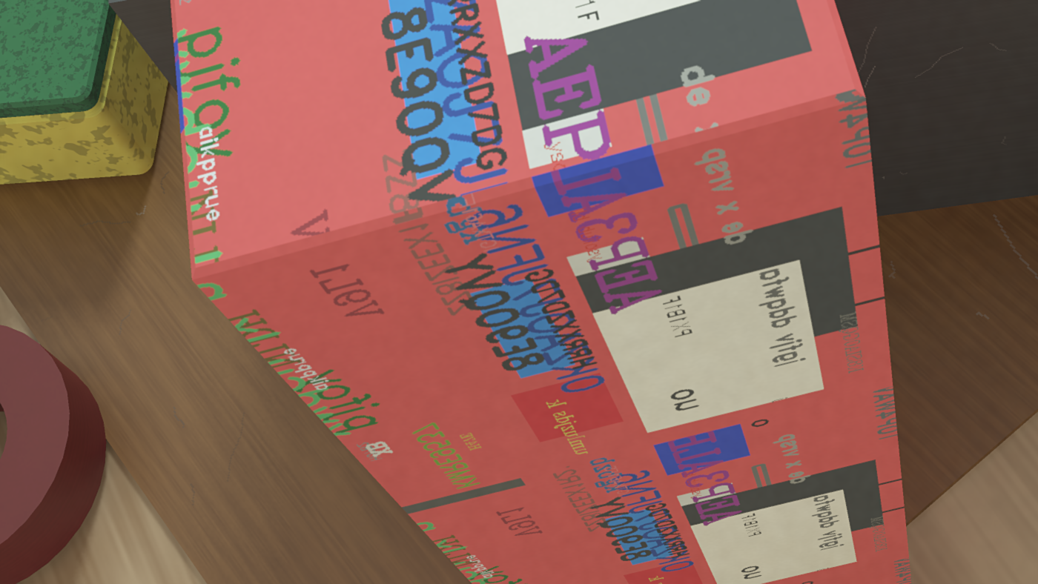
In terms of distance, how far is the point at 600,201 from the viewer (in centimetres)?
16.8

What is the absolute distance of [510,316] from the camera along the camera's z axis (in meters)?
0.187

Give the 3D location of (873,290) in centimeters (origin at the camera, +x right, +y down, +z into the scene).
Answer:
(4.2, 0.0, 19.6)

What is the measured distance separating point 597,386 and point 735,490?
0.050 metres

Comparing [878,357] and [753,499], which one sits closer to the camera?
[878,357]

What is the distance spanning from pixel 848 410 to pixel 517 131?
83 millimetres

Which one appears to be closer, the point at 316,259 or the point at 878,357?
the point at 316,259

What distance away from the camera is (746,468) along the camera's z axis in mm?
240

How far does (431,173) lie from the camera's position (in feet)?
0.545

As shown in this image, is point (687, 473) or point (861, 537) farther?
point (861, 537)

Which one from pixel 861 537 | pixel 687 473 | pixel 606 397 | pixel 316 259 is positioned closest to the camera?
pixel 316 259

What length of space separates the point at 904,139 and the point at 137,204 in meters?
0.199

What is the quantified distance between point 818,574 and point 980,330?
0.311 ft

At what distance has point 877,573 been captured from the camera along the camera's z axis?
29.6 cm

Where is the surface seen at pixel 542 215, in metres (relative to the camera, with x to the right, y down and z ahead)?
(0.002, -0.008, 0.169)

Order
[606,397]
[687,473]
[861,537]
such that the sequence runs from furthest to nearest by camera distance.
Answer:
[861,537] > [687,473] > [606,397]

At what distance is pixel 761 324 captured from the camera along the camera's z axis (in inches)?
7.83

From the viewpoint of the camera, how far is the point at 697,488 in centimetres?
24.4

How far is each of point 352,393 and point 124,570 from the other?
8.26 inches

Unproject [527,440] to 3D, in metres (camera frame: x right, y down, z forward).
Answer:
(0.001, 0.020, 0.218)

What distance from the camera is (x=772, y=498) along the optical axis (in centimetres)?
25.3

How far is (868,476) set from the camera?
0.825ft

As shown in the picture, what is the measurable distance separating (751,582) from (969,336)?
10.2 cm
